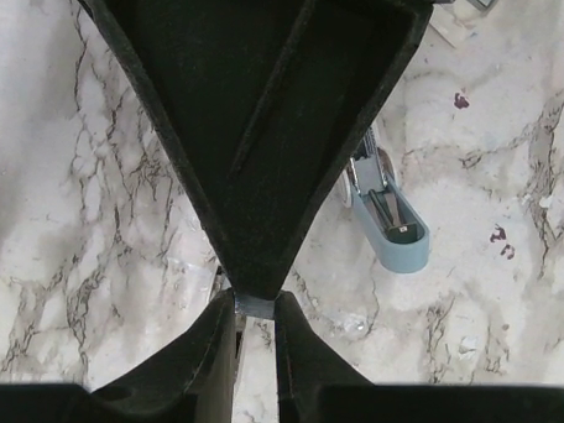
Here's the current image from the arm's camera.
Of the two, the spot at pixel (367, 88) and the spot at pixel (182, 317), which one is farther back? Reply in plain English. Between the spot at pixel (367, 88) and the spot at pixel (182, 317), the more distant from the lens is the spot at pixel (182, 317).
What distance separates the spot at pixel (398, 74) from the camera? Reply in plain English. The z-distance from the camera to the spot at pixel (398, 74) is 4.2 inches.
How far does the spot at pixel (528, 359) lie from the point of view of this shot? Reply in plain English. The spot at pixel (528, 359) sits 11.1 inches from the camera.
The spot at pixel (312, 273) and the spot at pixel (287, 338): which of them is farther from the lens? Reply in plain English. Of the spot at pixel (312, 273) and the spot at pixel (287, 338), the more distant from the viewpoint is the spot at pixel (312, 273).
